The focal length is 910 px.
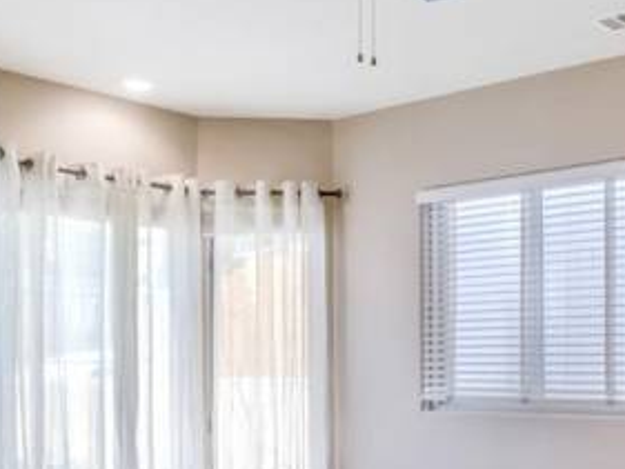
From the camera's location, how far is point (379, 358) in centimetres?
536

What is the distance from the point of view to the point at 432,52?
4.51m

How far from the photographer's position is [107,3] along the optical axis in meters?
4.09

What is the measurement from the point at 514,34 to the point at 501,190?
90 cm

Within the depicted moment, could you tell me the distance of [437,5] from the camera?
393 centimetres

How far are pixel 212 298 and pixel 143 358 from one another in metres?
0.55

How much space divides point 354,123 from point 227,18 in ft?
5.34

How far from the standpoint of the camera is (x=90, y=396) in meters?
5.03

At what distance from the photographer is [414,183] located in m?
5.30

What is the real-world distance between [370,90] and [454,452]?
206 cm

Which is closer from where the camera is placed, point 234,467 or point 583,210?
point 583,210

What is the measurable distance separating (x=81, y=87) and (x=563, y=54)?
260cm

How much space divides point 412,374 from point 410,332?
25 cm

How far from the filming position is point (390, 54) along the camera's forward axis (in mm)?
4556

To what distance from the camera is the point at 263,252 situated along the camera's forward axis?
5.57 meters

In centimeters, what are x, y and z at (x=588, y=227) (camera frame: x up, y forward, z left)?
(4, 444, -138)

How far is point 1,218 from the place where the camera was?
4.66 meters

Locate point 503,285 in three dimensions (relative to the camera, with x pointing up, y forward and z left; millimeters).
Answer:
(-271, 4762, -1026)

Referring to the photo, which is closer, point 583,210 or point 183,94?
point 583,210

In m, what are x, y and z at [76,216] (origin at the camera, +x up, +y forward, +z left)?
(0.07, 5.14, 1.22)
